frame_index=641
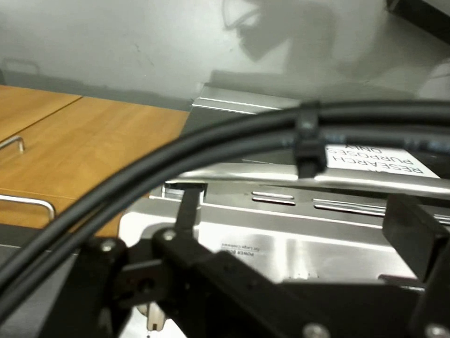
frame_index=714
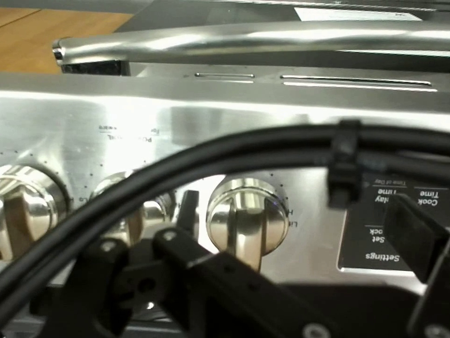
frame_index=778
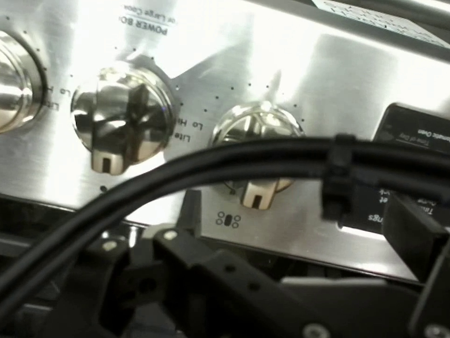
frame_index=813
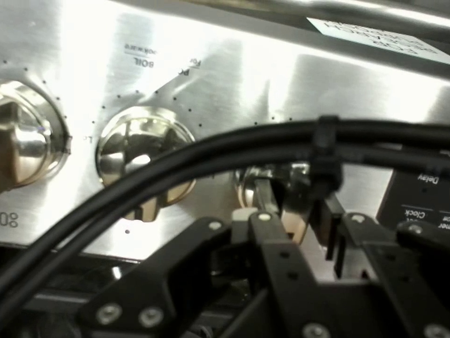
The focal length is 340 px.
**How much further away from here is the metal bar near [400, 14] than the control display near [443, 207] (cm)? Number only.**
6.0

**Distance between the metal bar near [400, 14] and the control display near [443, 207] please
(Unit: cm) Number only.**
15.5

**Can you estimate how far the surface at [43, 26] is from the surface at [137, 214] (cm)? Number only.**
9.4

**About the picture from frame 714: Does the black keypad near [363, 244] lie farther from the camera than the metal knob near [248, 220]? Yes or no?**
yes

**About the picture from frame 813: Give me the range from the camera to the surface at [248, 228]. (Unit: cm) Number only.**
12.5

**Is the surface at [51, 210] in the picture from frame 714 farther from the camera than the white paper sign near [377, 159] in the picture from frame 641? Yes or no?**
no

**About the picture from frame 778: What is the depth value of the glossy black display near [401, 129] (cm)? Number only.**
19.0

